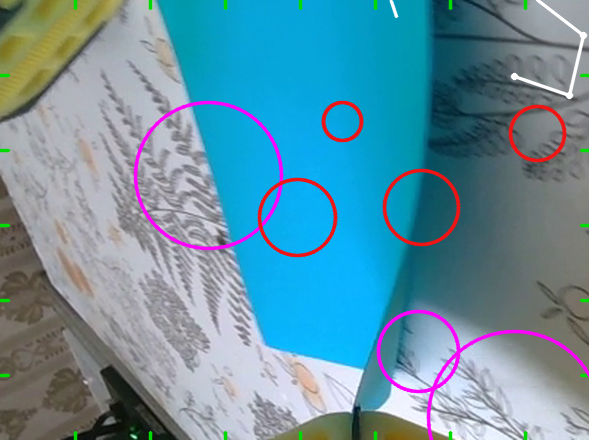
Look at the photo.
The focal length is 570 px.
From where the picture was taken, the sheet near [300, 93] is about 4 inches away.
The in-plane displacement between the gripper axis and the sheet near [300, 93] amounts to 0 inches left and 2 inches up.
